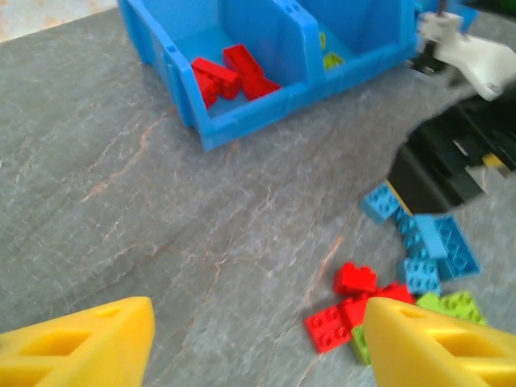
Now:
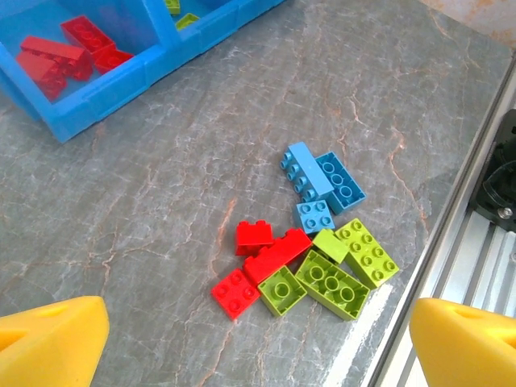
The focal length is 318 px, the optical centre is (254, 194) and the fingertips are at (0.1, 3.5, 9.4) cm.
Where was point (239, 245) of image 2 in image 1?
[342, 284]
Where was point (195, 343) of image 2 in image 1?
[280, 362]
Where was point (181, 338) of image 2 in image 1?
[268, 354]
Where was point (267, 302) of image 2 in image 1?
[355, 348]
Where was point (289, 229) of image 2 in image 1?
[393, 282]
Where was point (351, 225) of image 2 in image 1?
[460, 298]
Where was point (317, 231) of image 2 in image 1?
[421, 294]
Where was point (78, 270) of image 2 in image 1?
[195, 264]
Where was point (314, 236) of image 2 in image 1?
[418, 298]
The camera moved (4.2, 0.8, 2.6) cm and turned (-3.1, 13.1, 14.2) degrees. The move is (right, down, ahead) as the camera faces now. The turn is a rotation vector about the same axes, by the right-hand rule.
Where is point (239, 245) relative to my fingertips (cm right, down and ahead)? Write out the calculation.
Match in image 1: (342, 284)
Lens distortion: small
With the camera's turn undone = (342, 284) rotated by (3.1, -13.1, -14.2) degrees = (283, 248)
Shift in x = 283 - 239 = 44 px
Pixels from centre = 283 - 254 = 29 px
Depth = (focal length * move right - pixels from centre * move ahead) / shift = (318 * 4.2 - 29 * 2.6) / 44 = (1335.6 - 75.4) / 44 = 1260.2 / 44 = 28.6 cm
Right of the camera = (x - centre x) * depth / focal length = (239 - 254) * 28.6 / 318 = -1.3 cm
Down from the camera = (y - centre y) * depth / focal length = (245 - 194) * 28.6 / 318 = 4.6 cm
Offset = (right, down, depth) - fingertips = (-1.3, 4.6, 28.6) - (0.1, 3.5, 9.4) = (-1.4, 1.1, 19.2) cm
If I closed now, would that point be between the fingertips? no
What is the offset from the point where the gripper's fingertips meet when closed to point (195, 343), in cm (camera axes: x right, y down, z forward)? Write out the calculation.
Match in image 1: (280, 362)
Lens distortion: small
With the camera's turn undone = (280, 362) rotated by (3.1, -13.1, -14.2) degrees = (245, 337)
Shift in x = 245 - 195 = 50 px
Pixels from centre = 245 - 254 = -9 px
Depth = (focal length * move right - pixels from centre * move ahead) / shift = (318 * 4.2 - (-9) * 2.6) / 50 = (1335.6 - (-23.4)) / 50 = 1359 / 50 = 27.2 cm
Right of the camera = (x - centre x) * depth / focal length = (195 - 254) * 27.2 / 318 = -5.0 cm
Down from the camera = (y - centre y) * depth / focal length = (343 - 194) * 27.2 / 318 = 12.7 cm
Offset = (right, down, depth) - fingertips = (-5.0, 12.7, 27.2) - (0.1, 3.5, 9.4) = (-5.1, 9.2, 17.8) cm
If I closed now, would that point be between the fingertips? no
